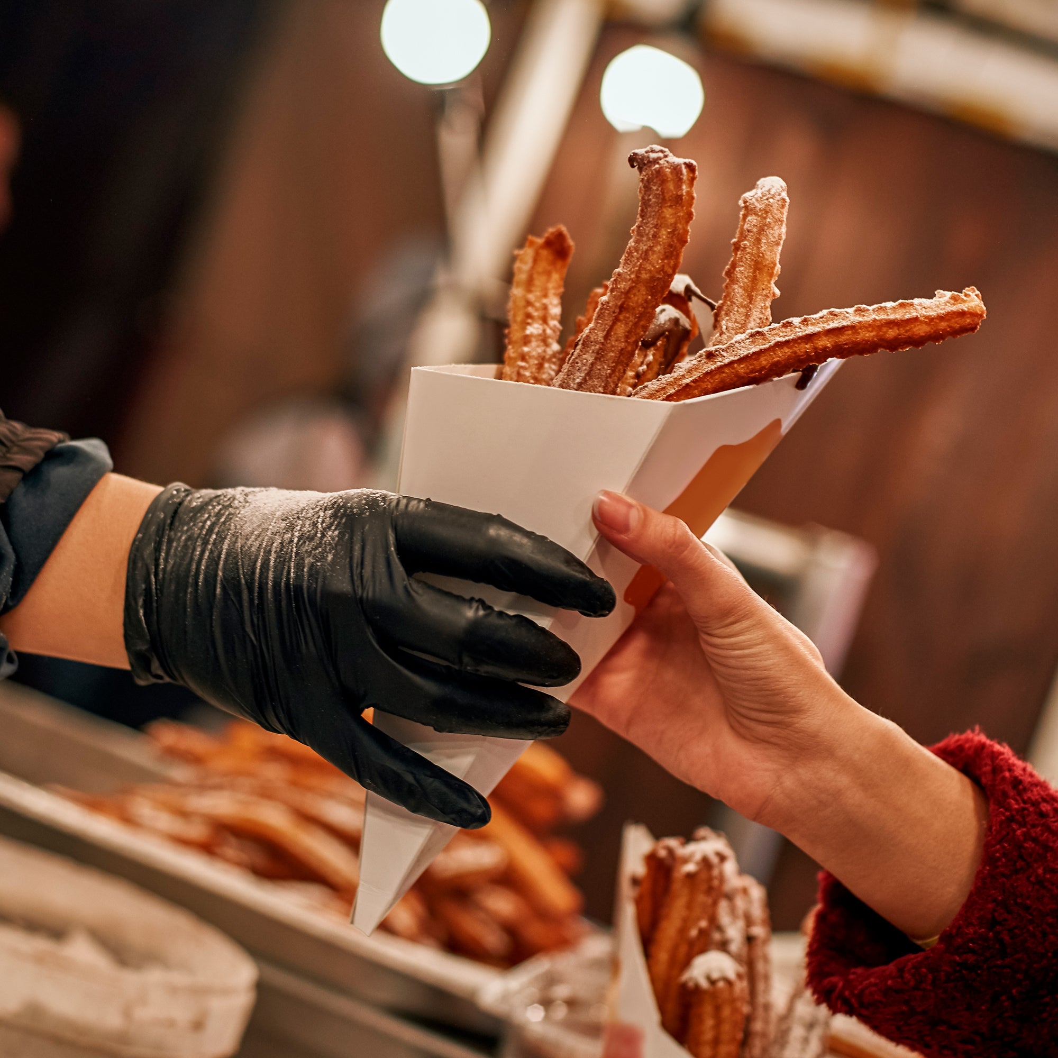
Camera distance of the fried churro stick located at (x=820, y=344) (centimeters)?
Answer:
45.6 centimeters
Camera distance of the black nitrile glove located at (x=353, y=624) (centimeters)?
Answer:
47.7 centimeters
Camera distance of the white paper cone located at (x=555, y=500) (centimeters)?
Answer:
46.4 centimeters
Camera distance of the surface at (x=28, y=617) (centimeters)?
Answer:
55.6 centimeters
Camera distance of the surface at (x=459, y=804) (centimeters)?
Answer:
48.1 centimeters
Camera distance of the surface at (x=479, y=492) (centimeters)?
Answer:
47.3 centimeters
